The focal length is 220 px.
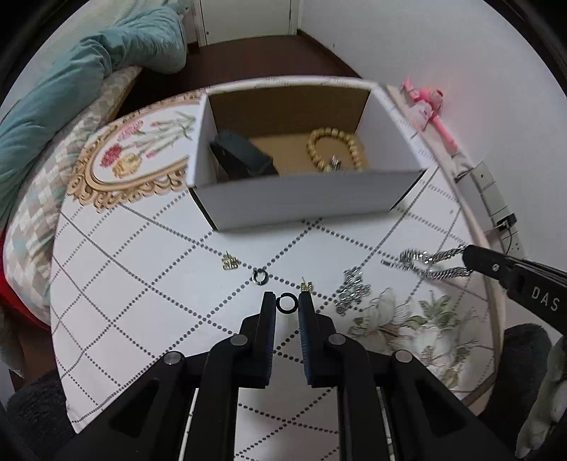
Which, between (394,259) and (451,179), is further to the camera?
(451,179)

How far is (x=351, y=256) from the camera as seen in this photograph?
7.49 inches

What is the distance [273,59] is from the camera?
1.120 m

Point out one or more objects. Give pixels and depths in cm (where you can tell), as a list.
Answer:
- gold bead bracelet (333, 149)
- dark pouch (241, 157): 16.0 cm
- small black ring (286, 304)
- white cardboard box (294, 202): 16.5 cm
- chain (430, 264)
- teal blanket (71, 88)

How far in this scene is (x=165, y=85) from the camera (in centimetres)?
100.0

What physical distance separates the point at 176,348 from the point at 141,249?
102 mm

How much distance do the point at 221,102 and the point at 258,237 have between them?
142 millimetres

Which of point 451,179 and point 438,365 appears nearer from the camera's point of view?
point 438,365

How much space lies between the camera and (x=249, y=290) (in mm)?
177

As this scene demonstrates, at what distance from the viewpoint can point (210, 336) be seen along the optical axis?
0.528 feet

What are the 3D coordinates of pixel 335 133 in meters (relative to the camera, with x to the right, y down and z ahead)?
(0.059, -0.128, 0.233)

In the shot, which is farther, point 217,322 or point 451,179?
point 451,179

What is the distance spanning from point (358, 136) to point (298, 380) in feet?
0.893

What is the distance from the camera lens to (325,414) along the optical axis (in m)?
0.140

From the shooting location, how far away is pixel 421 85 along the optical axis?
1.908ft

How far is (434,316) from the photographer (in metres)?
0.171

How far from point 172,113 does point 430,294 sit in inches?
16.13

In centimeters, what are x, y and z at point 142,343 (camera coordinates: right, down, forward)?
(-13.1, 9.4, 15.2)
